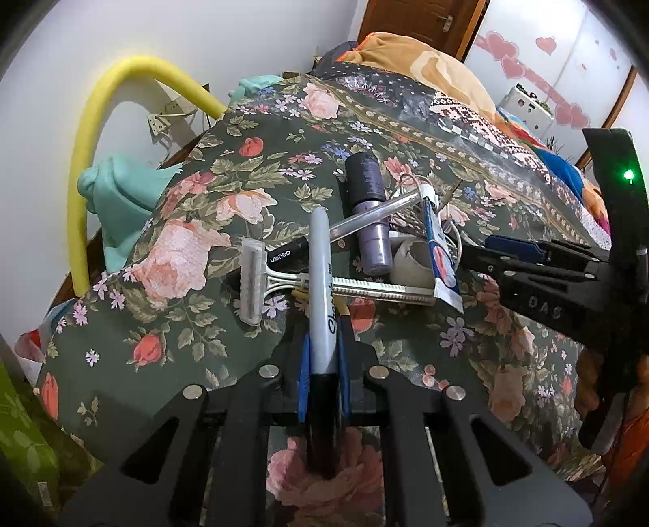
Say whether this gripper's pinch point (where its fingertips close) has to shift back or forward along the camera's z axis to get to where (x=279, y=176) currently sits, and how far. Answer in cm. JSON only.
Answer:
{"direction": "forward", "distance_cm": 3.7}

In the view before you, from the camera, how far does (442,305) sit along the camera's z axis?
146 mm

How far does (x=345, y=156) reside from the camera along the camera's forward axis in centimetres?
20.3

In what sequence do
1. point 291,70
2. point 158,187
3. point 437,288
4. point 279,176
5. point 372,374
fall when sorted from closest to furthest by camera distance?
point 372,374
point 437,288
point 279,176
point 158,187
point 291,70

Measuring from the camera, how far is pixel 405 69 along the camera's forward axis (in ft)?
1.110

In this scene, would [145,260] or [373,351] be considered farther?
[145,260]

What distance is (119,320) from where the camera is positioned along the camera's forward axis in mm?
102

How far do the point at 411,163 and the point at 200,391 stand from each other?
29.2 cm

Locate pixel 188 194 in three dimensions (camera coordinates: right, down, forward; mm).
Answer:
(-95, -47, 152)

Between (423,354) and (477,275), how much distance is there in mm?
86

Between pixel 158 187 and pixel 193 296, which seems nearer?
pixel 193 296

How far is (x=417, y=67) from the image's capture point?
0.340 m

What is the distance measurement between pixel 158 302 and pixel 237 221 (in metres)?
0.067

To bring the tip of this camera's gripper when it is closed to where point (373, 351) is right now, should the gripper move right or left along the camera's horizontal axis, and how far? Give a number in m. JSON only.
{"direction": "right", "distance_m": 0.019}

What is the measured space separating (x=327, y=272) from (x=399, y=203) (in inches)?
2.79

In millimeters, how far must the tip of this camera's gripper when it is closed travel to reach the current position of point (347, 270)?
39

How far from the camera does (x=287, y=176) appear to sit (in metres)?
0.168

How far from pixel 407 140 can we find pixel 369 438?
33.1 centimetres

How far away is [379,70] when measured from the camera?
332mm

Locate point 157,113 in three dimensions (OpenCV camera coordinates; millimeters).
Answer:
(-554, -488, 575)

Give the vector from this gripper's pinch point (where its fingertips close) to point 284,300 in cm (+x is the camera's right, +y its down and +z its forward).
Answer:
(-2.1, -1.4, 0.1)

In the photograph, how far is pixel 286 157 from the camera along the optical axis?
0.623ft

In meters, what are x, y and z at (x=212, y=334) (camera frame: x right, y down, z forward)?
(-0.058, 0.038, 0.117)

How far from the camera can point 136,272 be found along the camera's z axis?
0.367ft

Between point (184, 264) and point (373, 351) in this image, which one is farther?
point (184, 264)

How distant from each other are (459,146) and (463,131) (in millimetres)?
37

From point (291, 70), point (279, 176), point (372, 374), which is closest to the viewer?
point (372, 374)
